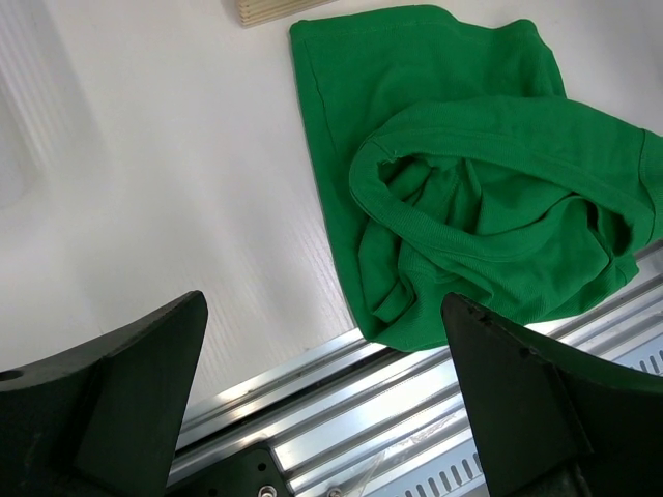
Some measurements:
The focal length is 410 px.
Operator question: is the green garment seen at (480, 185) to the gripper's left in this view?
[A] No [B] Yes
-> [A] No
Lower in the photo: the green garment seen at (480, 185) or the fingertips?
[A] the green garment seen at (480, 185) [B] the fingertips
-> [B] the fingertips
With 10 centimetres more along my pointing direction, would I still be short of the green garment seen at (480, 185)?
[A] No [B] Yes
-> [B] Yes
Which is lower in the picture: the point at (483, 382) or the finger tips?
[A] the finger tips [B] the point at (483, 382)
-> [B] the point at (483, 382)
